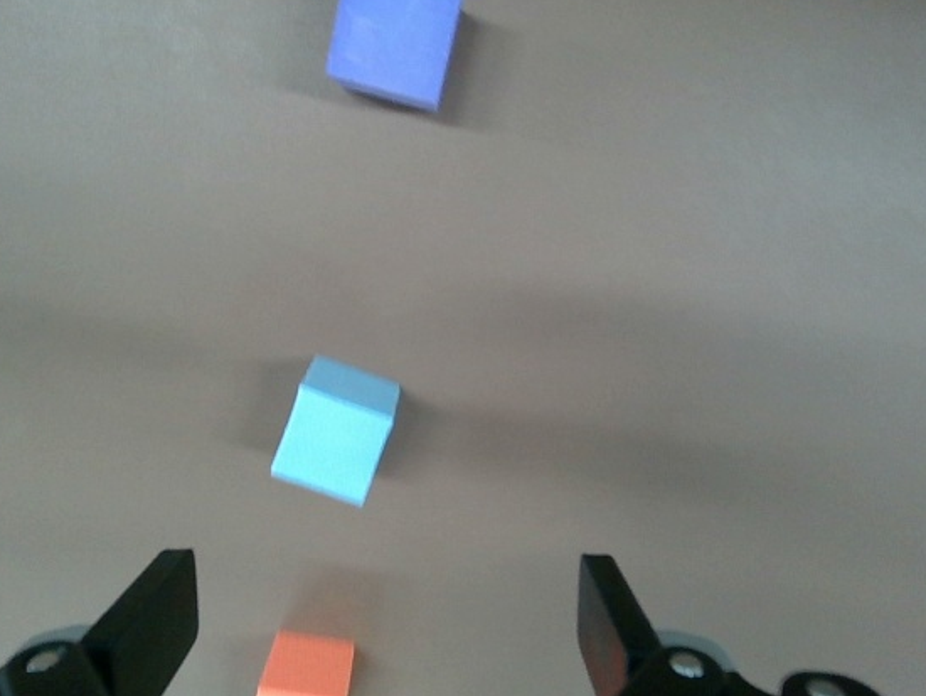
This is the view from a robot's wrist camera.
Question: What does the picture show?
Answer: Three colored blocks, one dark blue, one light blue and one orange, lie on a plain grayish surface, with two black gripper fingers at the bottom edge.

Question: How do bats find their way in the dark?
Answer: Many bats use echolocation, making sounds and listening for the echoes.

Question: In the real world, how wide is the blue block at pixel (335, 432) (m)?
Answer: approx. 0.058 metres

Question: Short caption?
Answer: Colored blocks below a robot gripper

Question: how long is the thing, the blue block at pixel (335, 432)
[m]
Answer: approx. 0.082 metres

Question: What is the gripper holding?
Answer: The gripper doesn't appear to be holding anything.

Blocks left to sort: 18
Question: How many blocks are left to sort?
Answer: 18 blocks

